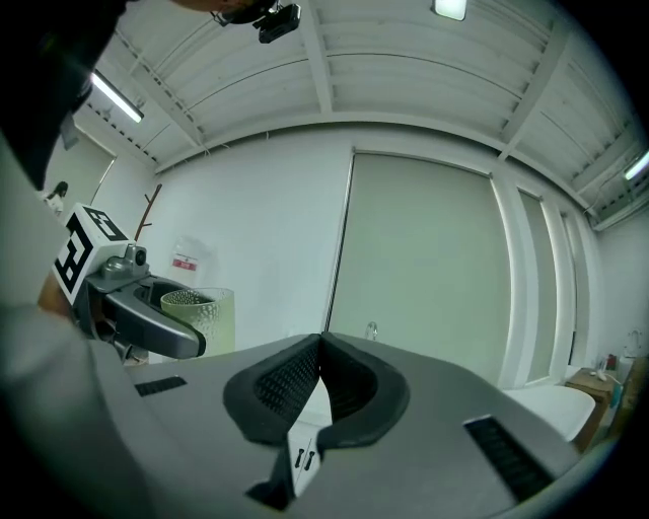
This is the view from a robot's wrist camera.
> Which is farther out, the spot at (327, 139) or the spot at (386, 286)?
The spot at (327, 139)
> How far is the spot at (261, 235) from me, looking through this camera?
~3.6 feet
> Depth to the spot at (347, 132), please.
~4.3 feet
